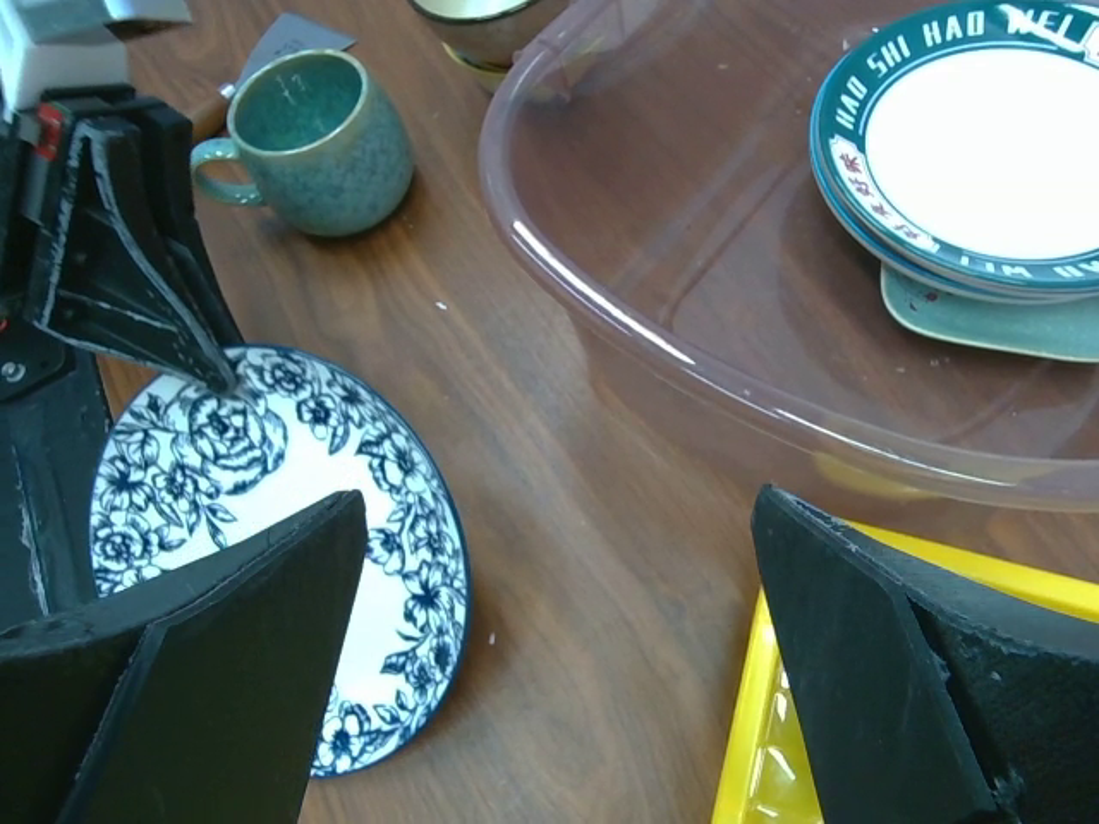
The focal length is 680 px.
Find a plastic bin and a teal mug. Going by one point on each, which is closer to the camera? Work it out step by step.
Plastic bin: pixel (646, 175), depth ≈ 46.2 cm
Teal mug: pixel (330, 145), depth ≈ 40.0 cm
Comparison: 40.0 < 46.2
Closer: teal mug
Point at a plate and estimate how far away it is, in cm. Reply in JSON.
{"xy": [200, 471], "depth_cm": 34.1}
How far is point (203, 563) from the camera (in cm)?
10.0
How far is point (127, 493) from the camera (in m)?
0.342
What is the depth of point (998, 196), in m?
0.340
